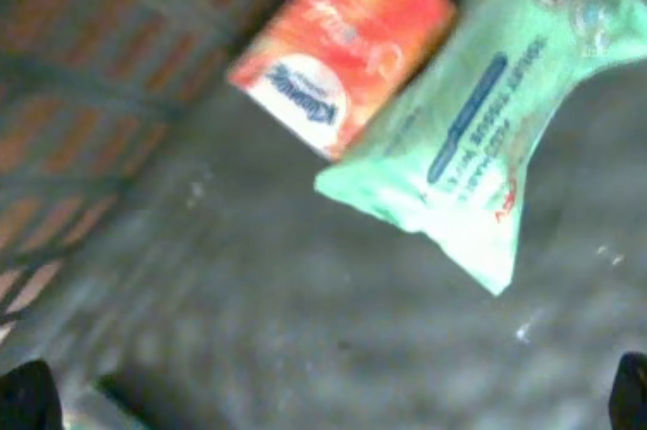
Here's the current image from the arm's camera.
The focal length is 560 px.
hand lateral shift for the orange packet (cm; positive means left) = 0.3
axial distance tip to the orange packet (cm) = 14.3
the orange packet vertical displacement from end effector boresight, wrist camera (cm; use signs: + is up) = 2.3
